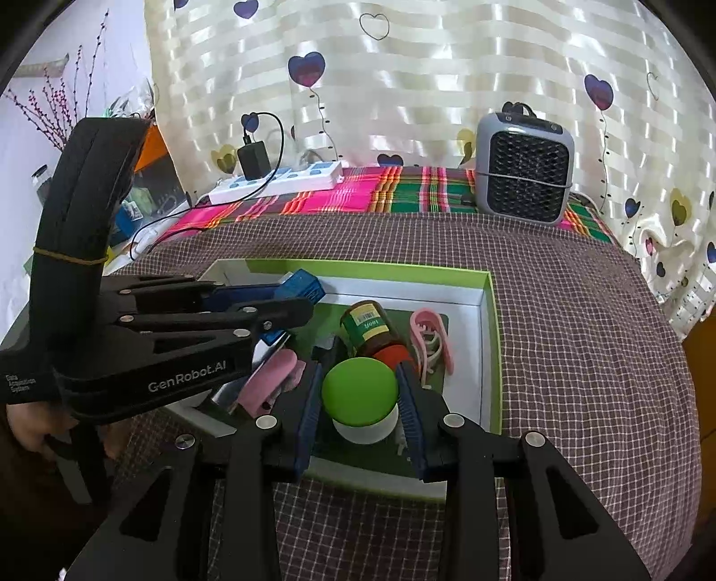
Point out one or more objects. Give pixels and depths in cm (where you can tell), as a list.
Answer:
- red cap [395,356]
- green lid [360,393]: 11.1 cm
- pink bar [269,380]: 15.2 cm
- pink clip [431,342]: 16.7 cm

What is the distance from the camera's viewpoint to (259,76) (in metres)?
0.361

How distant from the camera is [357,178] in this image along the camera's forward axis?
1.399 feet

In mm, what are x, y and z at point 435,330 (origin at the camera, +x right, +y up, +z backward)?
(52, -20, -174)

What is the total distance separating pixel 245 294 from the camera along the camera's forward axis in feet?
0.534

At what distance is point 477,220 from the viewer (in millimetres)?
288

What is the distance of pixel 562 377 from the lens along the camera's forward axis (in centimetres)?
14.6

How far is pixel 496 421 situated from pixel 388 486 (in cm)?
6.6

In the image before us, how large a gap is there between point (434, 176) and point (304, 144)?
24.8cm

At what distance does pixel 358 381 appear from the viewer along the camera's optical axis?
0.375ft

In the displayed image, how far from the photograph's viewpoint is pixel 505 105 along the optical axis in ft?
0.954

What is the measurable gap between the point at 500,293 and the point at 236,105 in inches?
22.16

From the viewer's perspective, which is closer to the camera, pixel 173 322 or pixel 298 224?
pixel 173 322

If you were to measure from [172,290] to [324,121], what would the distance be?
1.369ft

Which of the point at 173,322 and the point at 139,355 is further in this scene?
the point at 173,322

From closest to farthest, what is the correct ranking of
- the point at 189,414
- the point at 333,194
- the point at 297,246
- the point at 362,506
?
1. the point at 362,506
2. the point at 189,414
3. the point at 297,246
4. the point at 333,194

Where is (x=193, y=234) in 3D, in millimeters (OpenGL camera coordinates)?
(-227, 91, -328)

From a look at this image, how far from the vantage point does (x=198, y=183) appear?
1.683 ft
